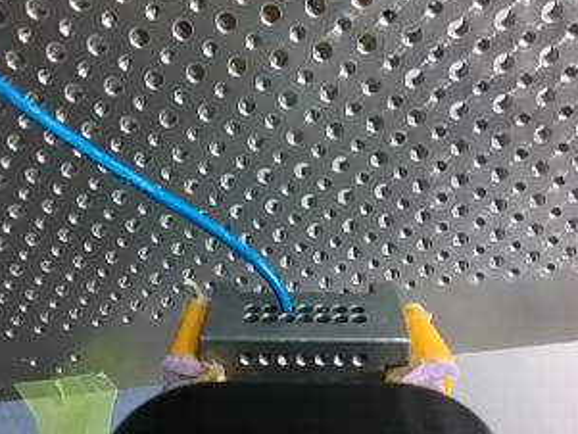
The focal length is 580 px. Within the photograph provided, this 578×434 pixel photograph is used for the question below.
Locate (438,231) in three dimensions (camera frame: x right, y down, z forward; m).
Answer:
(0.084, 0.008, 0.323)

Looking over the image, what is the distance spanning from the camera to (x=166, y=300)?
36.4 centimetres

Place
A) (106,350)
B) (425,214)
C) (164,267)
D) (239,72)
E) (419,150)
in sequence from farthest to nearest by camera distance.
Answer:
(106,350) → (164,267) → (425,214) → (419,150) → (239,72)

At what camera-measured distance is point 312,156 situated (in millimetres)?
297

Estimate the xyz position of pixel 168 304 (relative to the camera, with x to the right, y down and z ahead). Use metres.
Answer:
(-0.076, 0.055, 0.365)

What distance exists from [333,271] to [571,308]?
0.492ft

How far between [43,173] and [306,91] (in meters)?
0.15

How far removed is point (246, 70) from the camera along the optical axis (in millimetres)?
271

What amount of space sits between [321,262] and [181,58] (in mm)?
139

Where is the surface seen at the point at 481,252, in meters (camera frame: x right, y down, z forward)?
(0.111, 0.021, 0.332)

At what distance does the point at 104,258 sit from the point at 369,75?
18.5 cm

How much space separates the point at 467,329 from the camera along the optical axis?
0.37 metres

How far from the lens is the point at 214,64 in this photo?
270 millimetres

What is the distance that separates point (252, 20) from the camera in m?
0.26

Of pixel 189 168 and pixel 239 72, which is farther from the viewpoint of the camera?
pixel 189 168

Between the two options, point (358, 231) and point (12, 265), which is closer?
point (358, 231)

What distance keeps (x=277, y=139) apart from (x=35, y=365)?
24.7 centimetres

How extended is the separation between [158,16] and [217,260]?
0.14m

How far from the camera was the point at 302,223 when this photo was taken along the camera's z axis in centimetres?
32.2

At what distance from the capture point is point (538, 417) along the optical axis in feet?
1.41

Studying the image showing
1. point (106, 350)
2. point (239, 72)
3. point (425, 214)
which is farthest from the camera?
point (106, 350)

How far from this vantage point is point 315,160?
0.30 metres

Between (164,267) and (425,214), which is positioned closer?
(425,214)
